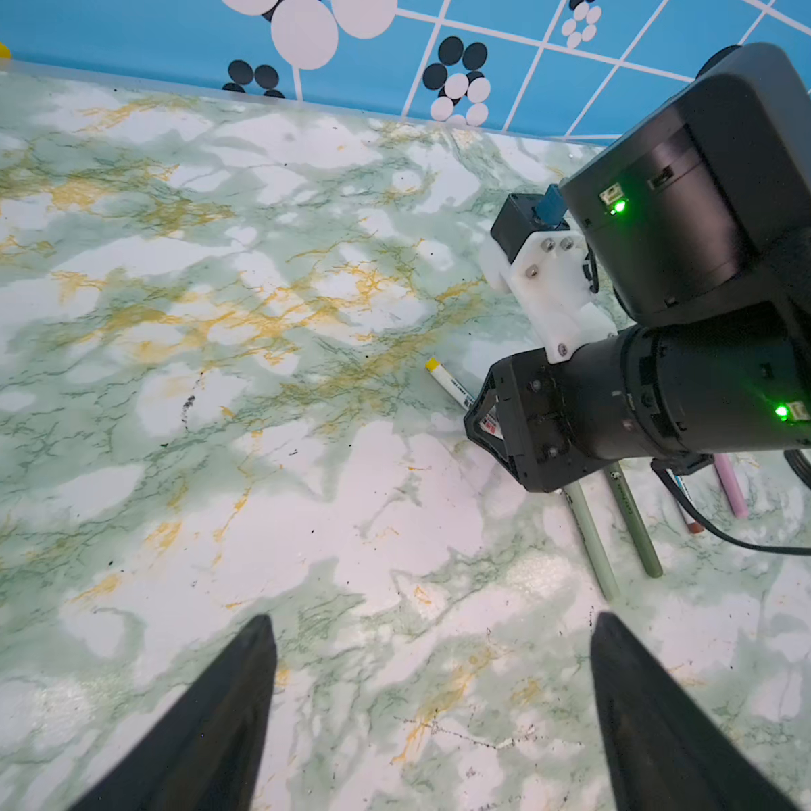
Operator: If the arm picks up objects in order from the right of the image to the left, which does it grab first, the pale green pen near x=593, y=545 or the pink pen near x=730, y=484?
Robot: The pink pen
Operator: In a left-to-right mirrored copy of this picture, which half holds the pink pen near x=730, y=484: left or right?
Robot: Left
